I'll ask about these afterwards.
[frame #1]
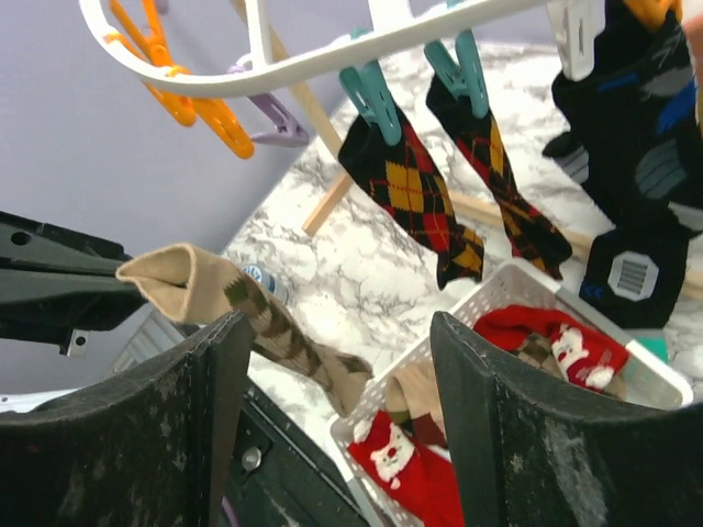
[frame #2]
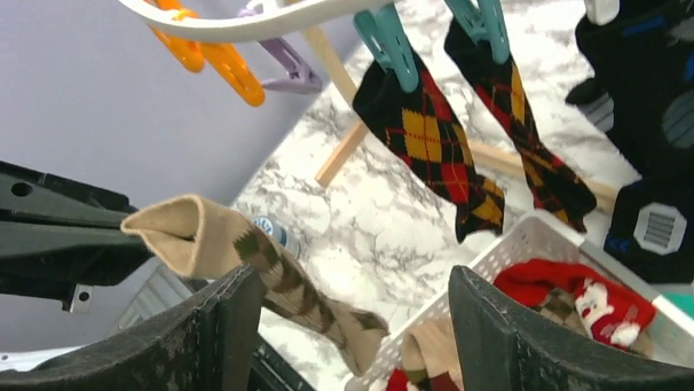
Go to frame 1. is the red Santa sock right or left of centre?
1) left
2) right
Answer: 2
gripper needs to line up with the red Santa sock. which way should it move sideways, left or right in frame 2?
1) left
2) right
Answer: 2
